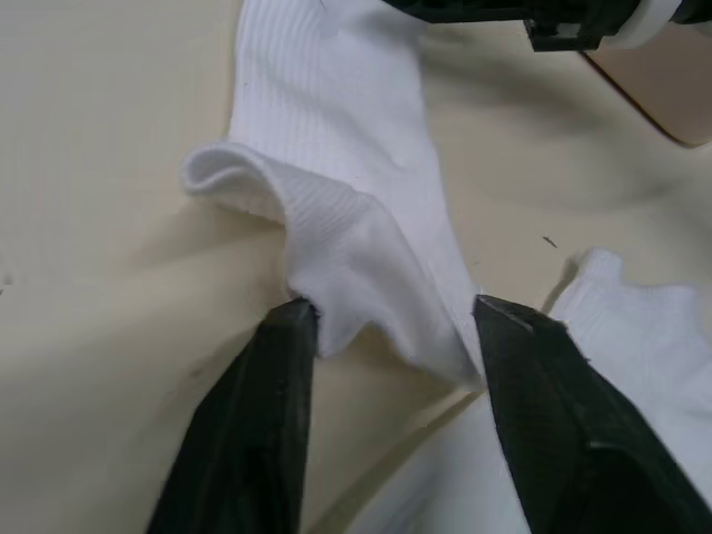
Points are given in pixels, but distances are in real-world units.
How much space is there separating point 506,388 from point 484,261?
0.316 feet

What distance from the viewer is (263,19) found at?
6.23 inches

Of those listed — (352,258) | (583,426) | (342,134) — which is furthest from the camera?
(342,134)

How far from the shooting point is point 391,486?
10.3 cm

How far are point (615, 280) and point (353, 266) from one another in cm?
13.9

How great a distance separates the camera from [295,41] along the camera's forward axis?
0.162 m

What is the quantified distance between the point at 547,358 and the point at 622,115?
1.062 ft

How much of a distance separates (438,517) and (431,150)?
0.123 metres

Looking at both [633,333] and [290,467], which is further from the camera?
[633,333]

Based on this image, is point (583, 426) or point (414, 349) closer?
point (583, 426)

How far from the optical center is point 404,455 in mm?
112

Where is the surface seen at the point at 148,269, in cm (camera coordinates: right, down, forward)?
(-5.4, 0.1, 11.5)

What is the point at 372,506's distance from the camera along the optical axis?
100 millimetres

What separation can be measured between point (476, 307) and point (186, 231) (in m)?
0.080

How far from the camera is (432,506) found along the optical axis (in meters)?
0.104

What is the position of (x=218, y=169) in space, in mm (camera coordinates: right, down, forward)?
(-27, -19, 87)

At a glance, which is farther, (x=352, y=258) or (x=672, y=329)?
(x=672, y=329)

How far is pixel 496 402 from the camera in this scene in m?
0.086

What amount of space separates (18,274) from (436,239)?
11.0 centimetres

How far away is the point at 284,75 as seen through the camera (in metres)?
0.151

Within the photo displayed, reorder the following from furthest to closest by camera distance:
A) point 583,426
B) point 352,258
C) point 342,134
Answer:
point 342,134, point 352,258, point 583,426

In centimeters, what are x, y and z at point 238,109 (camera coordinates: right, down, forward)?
(-3.7, -4.8, 13.6)

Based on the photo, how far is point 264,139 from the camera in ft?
0.419
